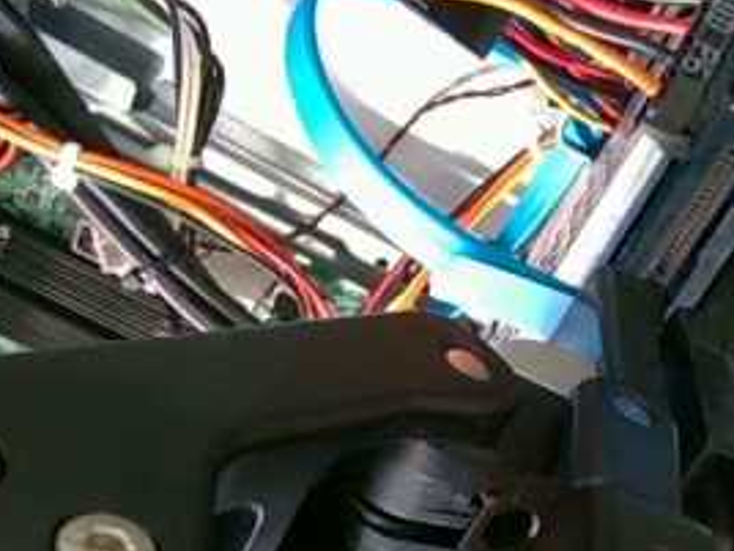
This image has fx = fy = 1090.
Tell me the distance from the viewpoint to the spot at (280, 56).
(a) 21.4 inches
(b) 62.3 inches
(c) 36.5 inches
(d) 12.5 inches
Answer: (d)
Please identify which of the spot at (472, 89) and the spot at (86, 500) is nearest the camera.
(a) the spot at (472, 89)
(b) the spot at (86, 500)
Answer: (b)
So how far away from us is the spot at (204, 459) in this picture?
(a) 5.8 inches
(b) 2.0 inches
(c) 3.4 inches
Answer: (c)
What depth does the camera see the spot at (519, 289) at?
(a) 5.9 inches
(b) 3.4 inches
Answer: (a)
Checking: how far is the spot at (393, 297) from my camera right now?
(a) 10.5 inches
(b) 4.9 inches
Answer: (a)
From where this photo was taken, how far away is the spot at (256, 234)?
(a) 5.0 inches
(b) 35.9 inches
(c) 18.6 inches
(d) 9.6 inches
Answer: (d)
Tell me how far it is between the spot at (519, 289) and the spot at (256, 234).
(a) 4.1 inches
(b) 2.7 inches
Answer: (a)
